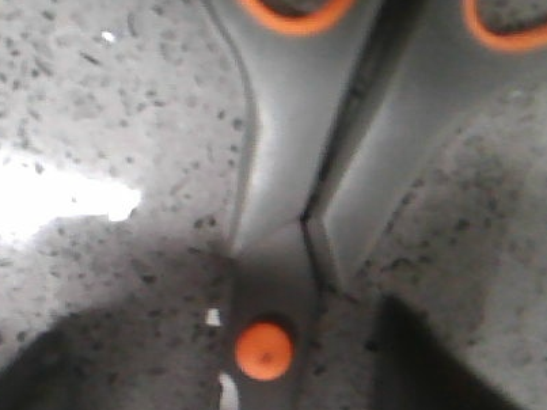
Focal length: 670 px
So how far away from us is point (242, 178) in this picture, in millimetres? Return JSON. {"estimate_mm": 116}
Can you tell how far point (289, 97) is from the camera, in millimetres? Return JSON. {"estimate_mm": 111}
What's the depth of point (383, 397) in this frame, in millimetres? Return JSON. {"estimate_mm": 115}
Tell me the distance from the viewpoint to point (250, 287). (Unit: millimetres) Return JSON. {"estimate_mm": 119}
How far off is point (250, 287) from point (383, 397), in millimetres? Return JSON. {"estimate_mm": 29}
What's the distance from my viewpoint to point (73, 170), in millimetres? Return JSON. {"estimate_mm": 116}
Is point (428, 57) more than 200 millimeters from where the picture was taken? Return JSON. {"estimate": false}
